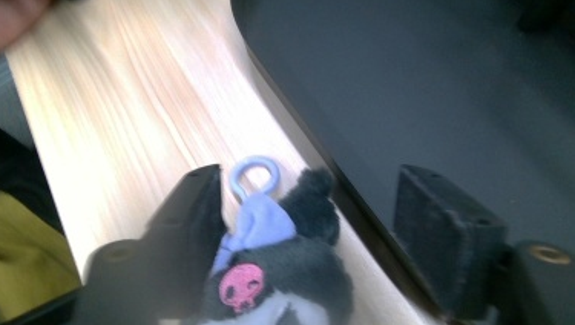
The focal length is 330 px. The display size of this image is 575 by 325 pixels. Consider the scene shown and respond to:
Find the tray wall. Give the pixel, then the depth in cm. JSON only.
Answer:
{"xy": [301, 129], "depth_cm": 19.4}

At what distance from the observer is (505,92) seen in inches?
7.23

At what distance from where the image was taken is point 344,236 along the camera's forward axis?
17.1 centimetres

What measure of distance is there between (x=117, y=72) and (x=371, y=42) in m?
0.17

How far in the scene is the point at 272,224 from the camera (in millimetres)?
142

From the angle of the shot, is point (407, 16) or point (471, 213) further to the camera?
point (407, 16)

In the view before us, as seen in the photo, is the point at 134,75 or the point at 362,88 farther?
the point at 134,75

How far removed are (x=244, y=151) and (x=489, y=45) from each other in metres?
0.15

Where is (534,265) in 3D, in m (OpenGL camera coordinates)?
(0.044, -0.019, -0.060)

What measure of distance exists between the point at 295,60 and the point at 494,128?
0.12 metres

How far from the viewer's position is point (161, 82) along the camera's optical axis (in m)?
0.22

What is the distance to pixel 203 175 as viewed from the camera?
0.10 metres

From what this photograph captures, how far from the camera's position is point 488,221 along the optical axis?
0.225 ft

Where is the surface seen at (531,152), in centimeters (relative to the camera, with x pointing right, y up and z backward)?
(12.4, 0.5, -17.1)

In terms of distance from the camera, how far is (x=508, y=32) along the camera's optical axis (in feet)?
0.64

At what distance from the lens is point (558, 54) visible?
0.611ft

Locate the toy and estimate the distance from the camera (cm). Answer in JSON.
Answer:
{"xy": [278, 290], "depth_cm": 12.5}

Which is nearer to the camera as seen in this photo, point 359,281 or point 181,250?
point 181,250

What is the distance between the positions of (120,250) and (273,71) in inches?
6.35
